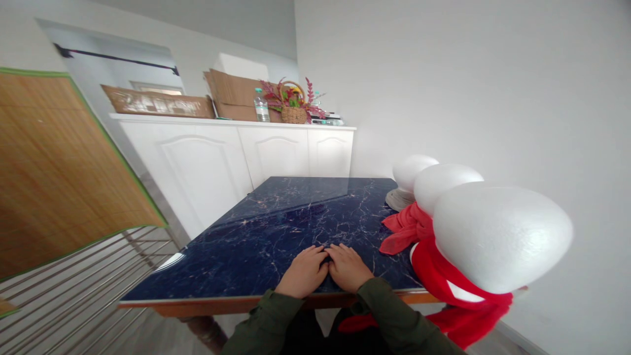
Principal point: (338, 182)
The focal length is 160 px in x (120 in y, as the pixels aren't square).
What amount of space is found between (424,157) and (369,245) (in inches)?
17.60

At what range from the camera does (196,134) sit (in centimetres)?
74.2

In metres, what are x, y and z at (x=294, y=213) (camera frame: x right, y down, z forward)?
(-0.168, 0.158, 0.590)

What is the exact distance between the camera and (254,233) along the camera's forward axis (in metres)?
0.469

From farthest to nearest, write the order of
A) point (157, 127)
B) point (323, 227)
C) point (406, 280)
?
1. point (157, 127)
2. point (323, 227)
3. point (406, 280)

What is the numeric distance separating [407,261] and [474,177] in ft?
1.072

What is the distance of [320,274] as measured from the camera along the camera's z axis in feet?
1.033

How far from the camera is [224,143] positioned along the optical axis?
82.1 cm

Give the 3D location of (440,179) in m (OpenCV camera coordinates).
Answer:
(0.270, -0.010, 0.412)

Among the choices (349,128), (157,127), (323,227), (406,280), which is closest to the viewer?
(406,280)

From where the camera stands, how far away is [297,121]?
92.6cm

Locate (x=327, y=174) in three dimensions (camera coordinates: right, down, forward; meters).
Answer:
(-0.098, -0.089, 1.293)

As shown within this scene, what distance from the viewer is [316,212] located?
23.75 inches

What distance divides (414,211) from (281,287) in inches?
16.59

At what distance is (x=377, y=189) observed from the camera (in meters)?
0.880

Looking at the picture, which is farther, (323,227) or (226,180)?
(226,180)

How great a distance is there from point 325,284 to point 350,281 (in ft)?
0.218

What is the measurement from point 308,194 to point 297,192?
60 mm

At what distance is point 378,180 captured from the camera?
3.363 feet

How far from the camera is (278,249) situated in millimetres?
410

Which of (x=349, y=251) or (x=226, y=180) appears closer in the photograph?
(x=349, y=251)

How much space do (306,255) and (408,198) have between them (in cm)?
45.7
